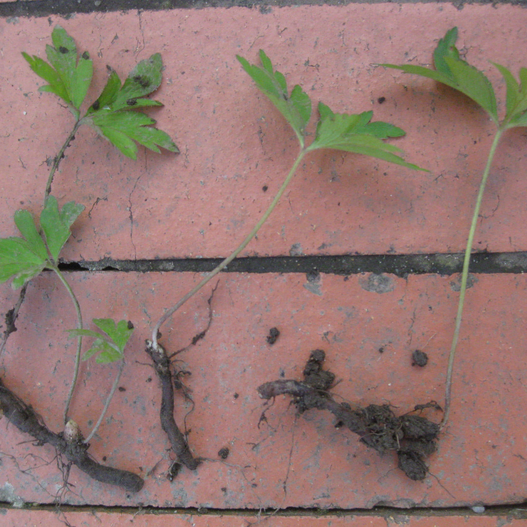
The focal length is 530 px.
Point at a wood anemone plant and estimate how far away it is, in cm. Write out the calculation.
Location: (56, 233)
Endpoints: (45, 440), (87, 54)
Size in the image = √((87 − 45)² + (440 − 54)²) = 388 px
Physical size ≈ 12.2 cm
Distance = focal length × physical size ÷ size in the image = 530 × 12.2 ÷ 388 = 16.7 cm
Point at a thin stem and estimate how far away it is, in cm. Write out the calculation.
Location: (465, 275)
Endpoints: (440, 426), (499, 127)
Size in the image = √((499 − 440)² + (426 − 127)²) = 305 px
Physical size ≈ 9.2 cm
Distance = focal length × physical size ÷ size in the image = 530 × 9.2 ÷ 305 = 16.0 cm
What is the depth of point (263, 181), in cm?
17.0
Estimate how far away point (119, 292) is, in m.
0.18
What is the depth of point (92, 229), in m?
0.18
